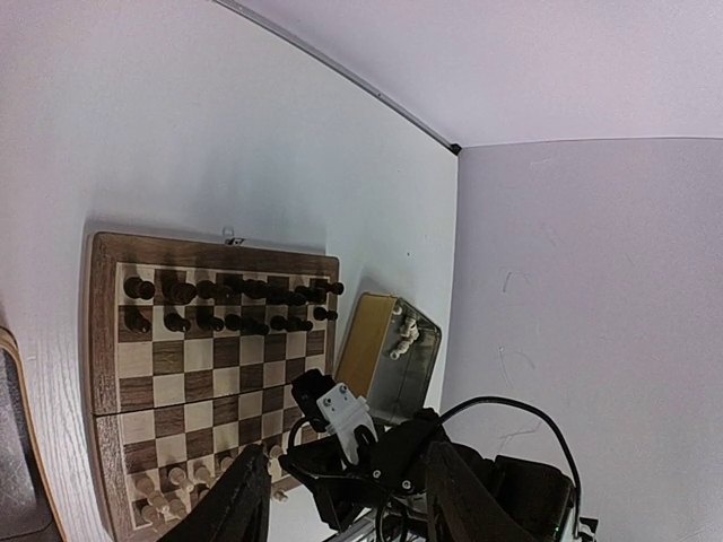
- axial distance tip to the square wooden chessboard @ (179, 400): 16.0 cm
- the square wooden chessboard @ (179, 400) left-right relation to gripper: Left
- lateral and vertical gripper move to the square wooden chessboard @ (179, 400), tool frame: Left 15.2 cm, down 15.0 cm
